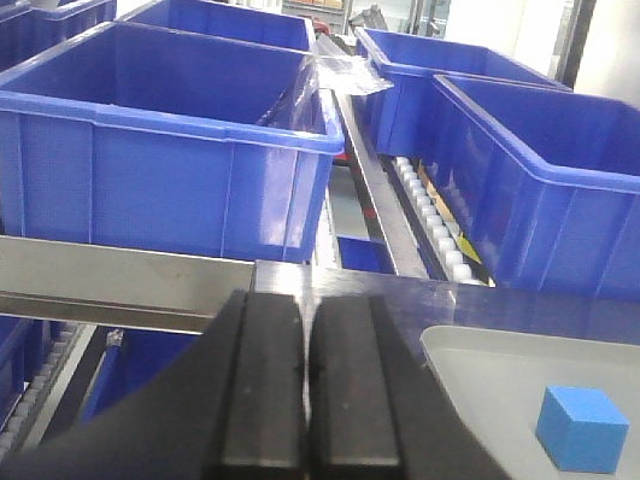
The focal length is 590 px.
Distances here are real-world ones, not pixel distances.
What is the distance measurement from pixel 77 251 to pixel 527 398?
1.455ft

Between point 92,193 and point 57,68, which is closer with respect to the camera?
point 92,193

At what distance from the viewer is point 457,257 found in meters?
0.79

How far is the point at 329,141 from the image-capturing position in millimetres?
582

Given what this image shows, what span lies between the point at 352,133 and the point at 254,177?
22.21 inches

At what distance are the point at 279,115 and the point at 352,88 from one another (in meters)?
0.19

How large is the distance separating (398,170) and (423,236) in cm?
24.8

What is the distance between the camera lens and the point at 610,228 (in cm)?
64.9

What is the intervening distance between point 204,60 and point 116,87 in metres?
0.16

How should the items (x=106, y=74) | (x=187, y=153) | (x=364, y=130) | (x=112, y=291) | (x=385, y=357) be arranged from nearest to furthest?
(x=385, y=357) → (x=187, y=153) → (x=112, y=291) → (x=106, y=74) → (x=364, y=130)

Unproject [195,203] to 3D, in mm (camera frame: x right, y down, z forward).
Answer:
(-127, -37, 606)

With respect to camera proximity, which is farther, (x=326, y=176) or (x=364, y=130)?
(x=364, y=130)

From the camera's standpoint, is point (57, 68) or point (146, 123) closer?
point (146, 123)

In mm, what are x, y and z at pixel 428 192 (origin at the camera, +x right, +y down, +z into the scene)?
(179, -79, 987)

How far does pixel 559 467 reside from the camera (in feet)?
1.23

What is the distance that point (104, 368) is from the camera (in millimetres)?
1081

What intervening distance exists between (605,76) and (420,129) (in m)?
0.55

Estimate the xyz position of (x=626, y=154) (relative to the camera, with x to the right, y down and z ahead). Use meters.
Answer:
(0.511, -0.144, 1.018)

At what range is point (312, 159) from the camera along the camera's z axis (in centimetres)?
59.5

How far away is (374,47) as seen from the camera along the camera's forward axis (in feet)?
3.92

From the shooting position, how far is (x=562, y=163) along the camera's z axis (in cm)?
108.9

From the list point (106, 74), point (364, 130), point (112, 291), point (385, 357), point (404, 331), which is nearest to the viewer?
point (385, 357)

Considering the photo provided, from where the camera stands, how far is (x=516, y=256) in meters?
0.68
